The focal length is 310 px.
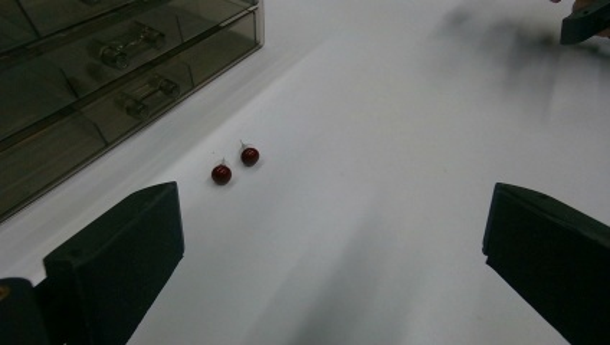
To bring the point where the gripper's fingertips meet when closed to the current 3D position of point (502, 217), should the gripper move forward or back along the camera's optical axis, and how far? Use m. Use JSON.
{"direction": "back", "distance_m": 0.032}

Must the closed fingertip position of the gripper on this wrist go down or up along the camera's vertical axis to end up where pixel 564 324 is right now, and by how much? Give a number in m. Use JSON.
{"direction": "down", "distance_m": 0.026}

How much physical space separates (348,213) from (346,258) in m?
0.027

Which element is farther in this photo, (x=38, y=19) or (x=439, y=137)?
(x=439, y=137)

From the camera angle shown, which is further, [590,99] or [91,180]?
[590,99]

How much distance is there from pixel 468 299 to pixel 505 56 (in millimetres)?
257

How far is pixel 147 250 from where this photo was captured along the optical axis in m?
0.071

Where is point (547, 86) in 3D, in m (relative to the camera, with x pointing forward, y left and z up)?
(0.278, -0.217, 0.077)

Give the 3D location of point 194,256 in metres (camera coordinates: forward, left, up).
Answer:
(0.158, 0.056, -0.042)

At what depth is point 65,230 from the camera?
159mm

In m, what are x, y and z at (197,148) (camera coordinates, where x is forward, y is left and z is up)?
(0.199, 0.068, 0.015)

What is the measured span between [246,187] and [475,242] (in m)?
0.135

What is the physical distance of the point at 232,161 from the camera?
19.6 centimetres

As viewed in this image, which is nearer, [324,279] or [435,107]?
[324,279]

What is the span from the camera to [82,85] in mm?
159

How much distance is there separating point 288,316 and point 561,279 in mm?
109

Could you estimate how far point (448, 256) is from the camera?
17.0 cm

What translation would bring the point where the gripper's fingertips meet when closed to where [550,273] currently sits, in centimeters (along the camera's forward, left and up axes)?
(-4.4, -4.6, -1.5)

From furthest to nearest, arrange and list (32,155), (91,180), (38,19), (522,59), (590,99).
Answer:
(522,59) > (590,99) > (91,180) > (32,155) > (38,19)

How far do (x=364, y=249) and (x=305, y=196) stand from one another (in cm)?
4.5

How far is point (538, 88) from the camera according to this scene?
0.274 metres

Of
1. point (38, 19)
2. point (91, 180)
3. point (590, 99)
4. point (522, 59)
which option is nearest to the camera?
point (38, 19)

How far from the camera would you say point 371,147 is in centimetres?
21.4

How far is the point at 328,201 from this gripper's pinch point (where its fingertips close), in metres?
0.072

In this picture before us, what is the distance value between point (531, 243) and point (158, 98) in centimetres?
20.0

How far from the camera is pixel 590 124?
250 millimetres

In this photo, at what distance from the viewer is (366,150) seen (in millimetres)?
212
